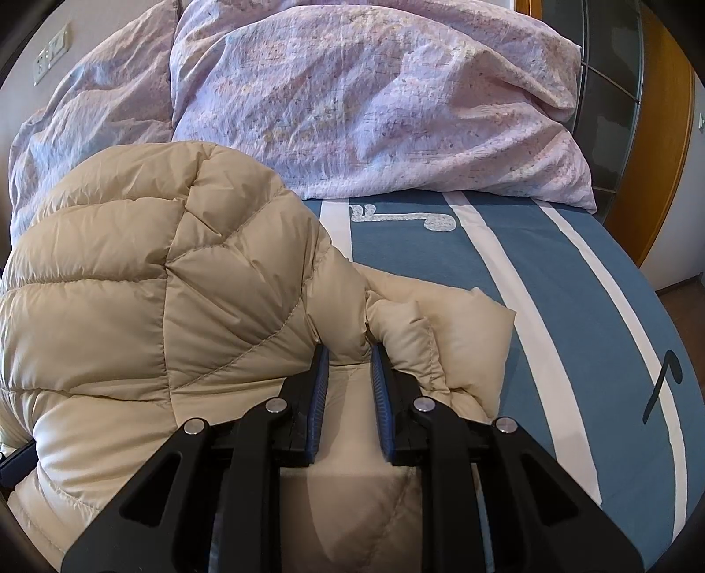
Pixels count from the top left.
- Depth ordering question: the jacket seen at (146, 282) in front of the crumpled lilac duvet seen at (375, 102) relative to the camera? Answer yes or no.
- yes
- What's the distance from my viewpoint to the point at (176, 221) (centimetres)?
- 8.8 cm.
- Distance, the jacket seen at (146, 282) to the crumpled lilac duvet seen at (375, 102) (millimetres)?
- It comes to 238 mm.
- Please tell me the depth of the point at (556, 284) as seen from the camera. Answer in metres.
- Around 0.176 m.
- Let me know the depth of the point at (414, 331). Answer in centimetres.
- 10.3 cm from the camera.
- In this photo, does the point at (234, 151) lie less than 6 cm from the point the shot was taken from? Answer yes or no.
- no
